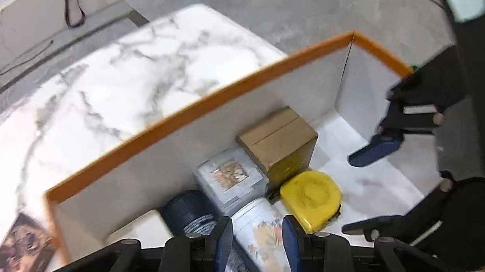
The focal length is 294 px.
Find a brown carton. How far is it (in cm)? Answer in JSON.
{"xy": [275, 139], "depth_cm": 24.9}
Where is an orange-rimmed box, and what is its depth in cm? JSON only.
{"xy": [192, 112], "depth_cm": 19.5}
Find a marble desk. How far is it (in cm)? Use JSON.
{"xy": [106, 88], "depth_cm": 37.2}
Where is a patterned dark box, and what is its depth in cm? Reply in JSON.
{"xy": [23, 245], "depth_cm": 21.7}
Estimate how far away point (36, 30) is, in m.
1.110
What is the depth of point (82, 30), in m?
1.210
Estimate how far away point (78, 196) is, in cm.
17.7
